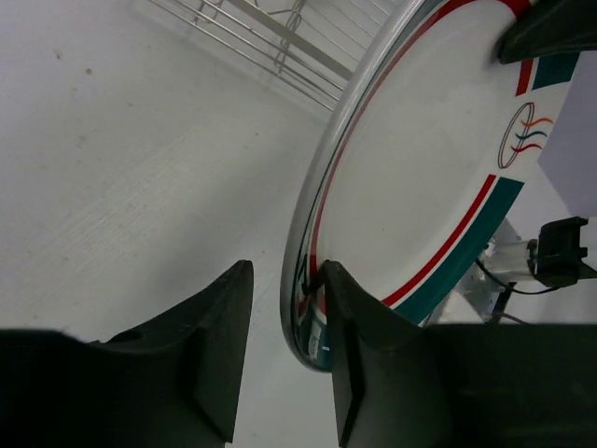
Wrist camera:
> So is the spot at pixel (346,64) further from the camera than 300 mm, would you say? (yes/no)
yes
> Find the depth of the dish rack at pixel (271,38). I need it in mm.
~462 mm
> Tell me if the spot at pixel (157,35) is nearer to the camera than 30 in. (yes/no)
yes
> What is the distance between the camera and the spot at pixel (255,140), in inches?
~16.9 in
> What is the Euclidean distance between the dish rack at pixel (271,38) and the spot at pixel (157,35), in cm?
~14.4 cm
